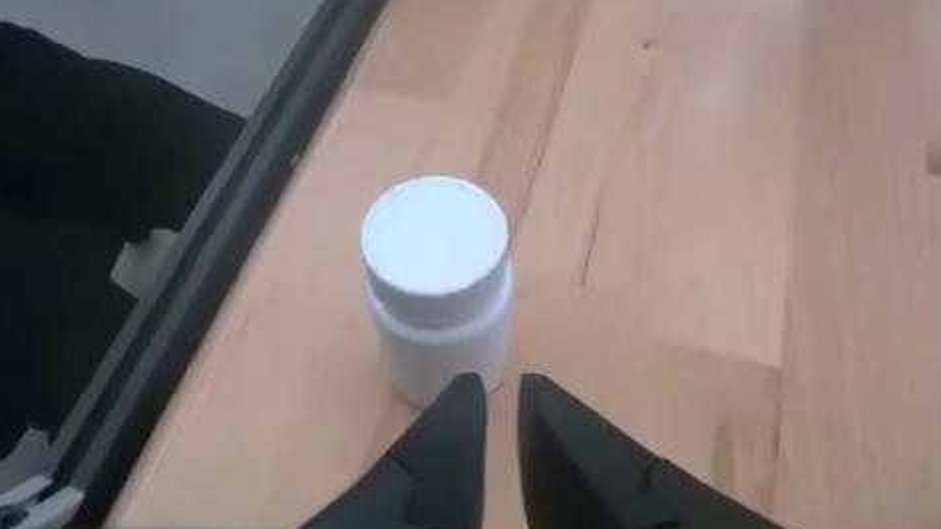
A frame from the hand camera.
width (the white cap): 3 centimeters
